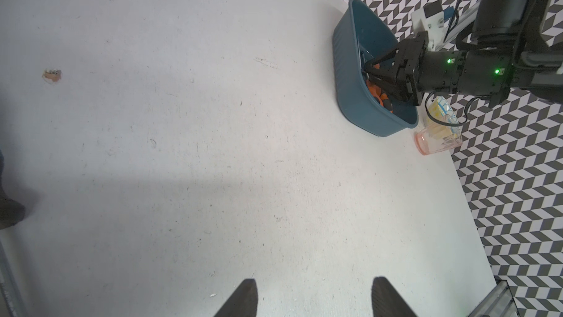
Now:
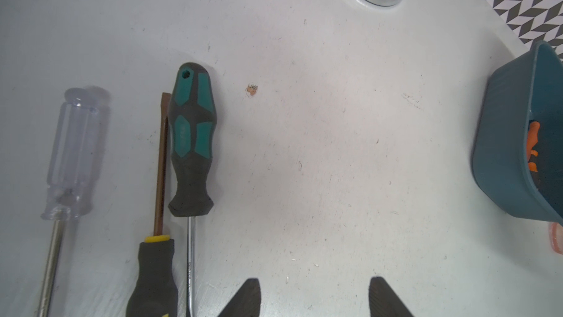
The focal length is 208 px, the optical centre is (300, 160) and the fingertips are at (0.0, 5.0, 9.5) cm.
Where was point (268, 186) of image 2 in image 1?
[114, 172]
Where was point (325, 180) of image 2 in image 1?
[191, 150]
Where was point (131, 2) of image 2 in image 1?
out of view
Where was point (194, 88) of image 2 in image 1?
out of view
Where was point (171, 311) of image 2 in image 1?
out of view
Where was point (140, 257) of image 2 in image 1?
out of view
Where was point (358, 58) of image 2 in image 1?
[194, 30]
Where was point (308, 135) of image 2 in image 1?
[153, 111]
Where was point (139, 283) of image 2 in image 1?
out of view
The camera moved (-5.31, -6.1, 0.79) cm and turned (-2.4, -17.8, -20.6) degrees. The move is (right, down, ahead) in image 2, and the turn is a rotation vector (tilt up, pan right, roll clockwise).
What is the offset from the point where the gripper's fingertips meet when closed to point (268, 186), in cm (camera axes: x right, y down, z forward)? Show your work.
Match in image 1: (114, 172)
Lens distortion: small
With the camera's turn undone = (114, 172) rotated by (2.4, 17.8, 20.6) degrees = (213, 118)
Parallax in y = 118 - 186 = -68 px
Pixels from centre = 118 - 160 = -42 px
Depth = (focal length * move down - pixels from centre * move ahead) / parallax = (208 * (-6.1) - (-42) * 0.79) / (-68) = (-1268.8 - (-33.18)) / (-68) = -1235.62 / (-68) = 18.2 cm
Right of the camera ~ -2.8 cm
Down from the camera ~ 2.1 cm
Offset = (right, down, depth) - fingertips = (-2.8, 2.1, 18.2) - (0.0, 5.0, 9.5) = (-2.8, -2.9, 8.7) cm
If I closed now, would that point be between the fingertips? no
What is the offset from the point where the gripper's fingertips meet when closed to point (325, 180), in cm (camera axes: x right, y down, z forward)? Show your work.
Match in image 1: (191, 150)
Lens distortion: small
With the camera's turn undone = (191, 150) rotated by (2.4, 17.8, 20.6) degrees = (273, 119)
Parallax in y = 119 - 180 = -61 px
Pixels from centre = 119 - 160 = -41 px
Depth = (focal length * move down - pixels from centre * move ahead) / parallax = (208 * (-6.1) - (-41) * 0.79) / (-61) = (-1268.8 - (-32.39)) / (-61) = -1236.41 / (-61) = 20.3 cm
Right of the camera ~ 2.5 cm
Down from the camera ~ 1.8 cm
Offset = (right, down, depth) - fingertips = (2.5, 1.8, 20.3) - (0.0, 5.0, 9.5) = (2.5, -3.2, 10.8) cm
If I closed now, would that point be between the fingertips? no
